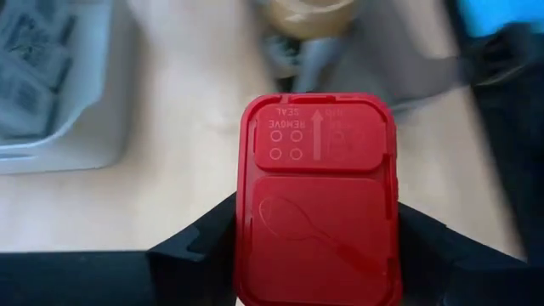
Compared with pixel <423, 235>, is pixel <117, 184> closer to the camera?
no
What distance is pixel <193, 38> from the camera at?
approximately 28.9 cm
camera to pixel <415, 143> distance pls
approximately 26.8 cm
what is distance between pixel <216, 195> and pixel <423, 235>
approximately 19.8 cm
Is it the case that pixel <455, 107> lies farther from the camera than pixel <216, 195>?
yes
